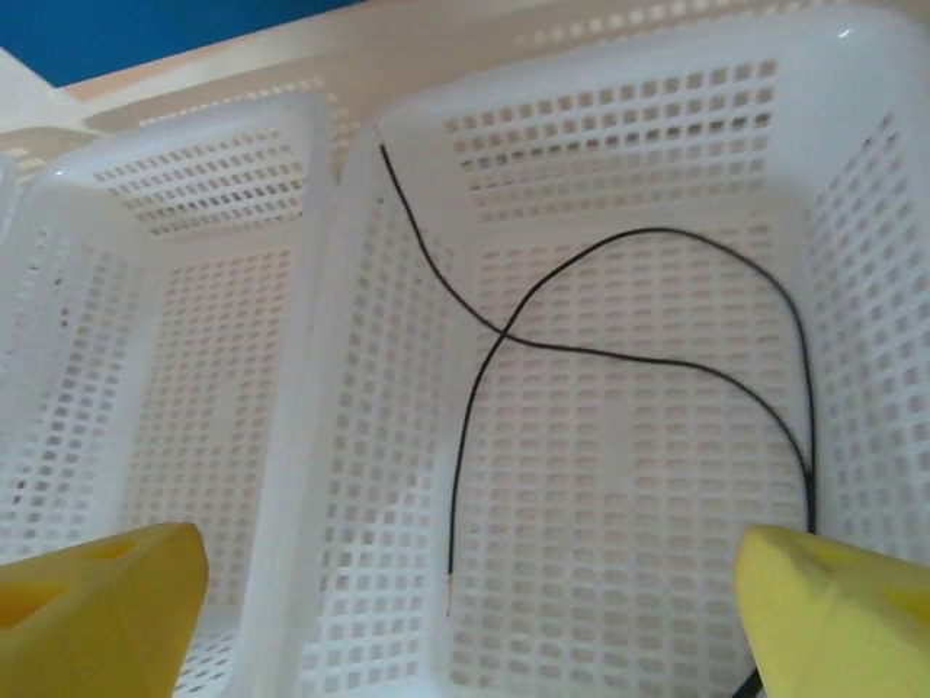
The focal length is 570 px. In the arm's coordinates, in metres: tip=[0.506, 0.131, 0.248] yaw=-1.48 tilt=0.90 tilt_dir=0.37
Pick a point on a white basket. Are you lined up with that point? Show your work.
White basket: pixel (770, 137)
Spot straight below the gripper: (610, 570)
Gap right in the image ≈ 0.102 m
Gap up in the image ≈ 0.204 m
Image right, in the arm's axes = (cos(yaw), sin(yaw)) = (cos(-1.48), sin(-1.48)) = (0.091, -0.996)
Image up, in the arm's axes = (-sin(yaw), cos(yaw)) = (0.996, 0.091)
Move = gap right × image right + gap up × image up = 0.102 × (0.091, -0.996) + 0.204 × (0.996, 0.091) = (0.212, -0.083) m
Target = tip + move = (0.506, 0.131) + (0.212, -0.083) = (0.718, 0.048) m
Distance to move = √(0.212² + (-0.083)²) = 0.228 m
Lined up (within 0.02 m)? 0.228 ≥ 0.02, so no
